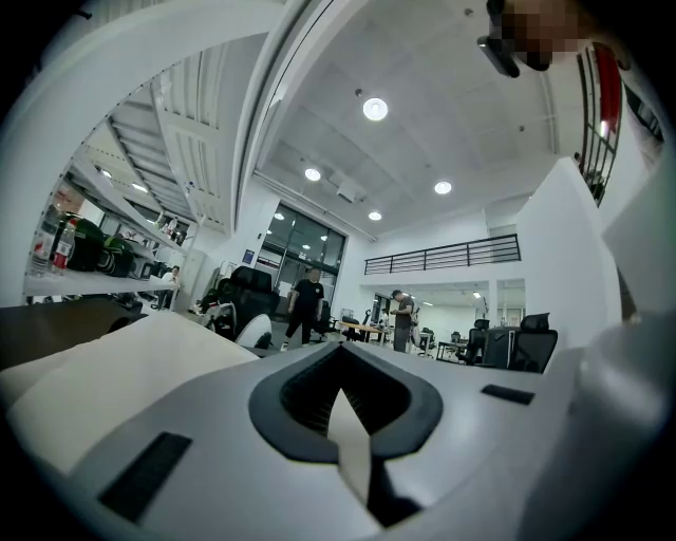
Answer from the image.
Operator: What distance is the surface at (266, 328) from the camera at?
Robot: About 87.2 cm from the camera.
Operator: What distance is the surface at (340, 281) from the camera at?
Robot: About 667.0 cm from the camera.
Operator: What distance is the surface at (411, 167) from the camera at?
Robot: About 451.1 cm from the camera.
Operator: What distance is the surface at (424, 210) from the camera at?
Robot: About 595.7 cm from the camera.
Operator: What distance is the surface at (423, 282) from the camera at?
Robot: About 509.5 cm from the camera.
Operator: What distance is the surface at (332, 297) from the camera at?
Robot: About 667.5 cm from the camera.
